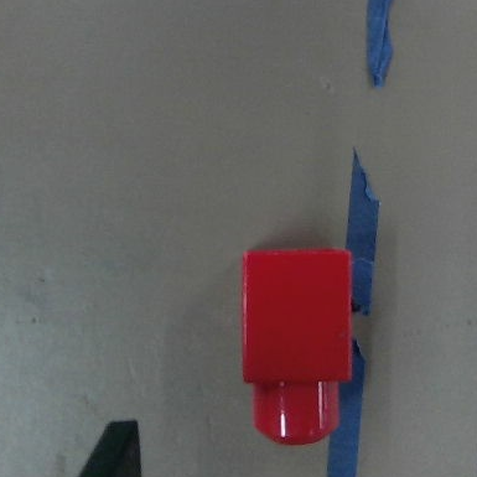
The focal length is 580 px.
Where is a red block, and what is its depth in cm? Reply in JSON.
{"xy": [296, 290], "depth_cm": 16.4}
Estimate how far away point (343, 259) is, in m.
0.16
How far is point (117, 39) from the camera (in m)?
0.20
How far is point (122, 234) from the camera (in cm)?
19.5
